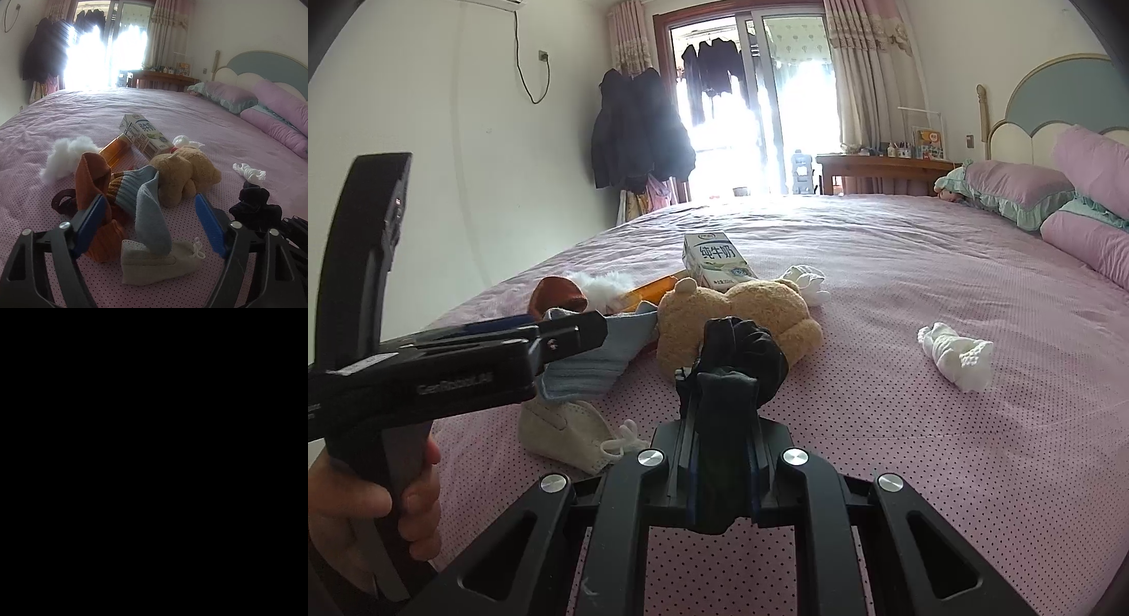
Input: Tell me how far into the scene the blue-grey sock at (152, 219) sits, measured from the camera. Answer in a sentence.
Output: That's 9.8 cm.
Input: So which is further, the milk carton at (142, 135) or the pale face mask at (156, 263)? Tell me briefly.
Output: Farther: the milk carton
Input: The orange sock at (93, 175) or the white fluff wad at (67, 156), farther from camera? Answer in a sentence.
Output: The white fluff wad is the more distant one.
Input: Could you estimate how far the amber bottle at (117, 149) is from the camera? Answer in a sentence.
Output: I'd estimate 25.9 cm.
Input: farther from camera: the tan teddy bear at (183, 173) or point (83, 166)? Tell me briefly.
Output: the tan teddy bear at (183, 173)
